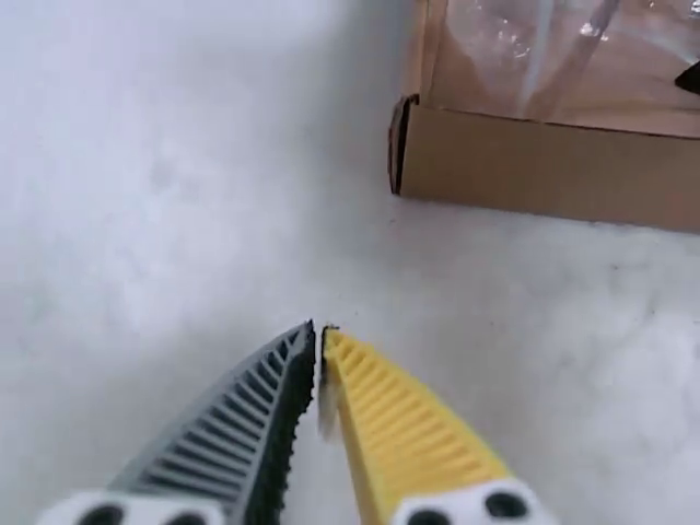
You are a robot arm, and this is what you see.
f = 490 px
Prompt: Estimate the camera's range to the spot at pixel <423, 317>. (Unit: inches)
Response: Around 6.7 inches.

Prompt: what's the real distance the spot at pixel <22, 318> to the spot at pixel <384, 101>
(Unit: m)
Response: Straight line: 0.165 meters.

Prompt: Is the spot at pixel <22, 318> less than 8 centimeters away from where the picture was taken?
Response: nope

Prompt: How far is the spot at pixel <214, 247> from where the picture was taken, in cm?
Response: 18.6 centimeters from the camera.

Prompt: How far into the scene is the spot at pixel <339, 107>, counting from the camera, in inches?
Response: Maybe 8.5 inches.

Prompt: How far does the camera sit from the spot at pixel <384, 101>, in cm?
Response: Maybe 21.8 centimeters.

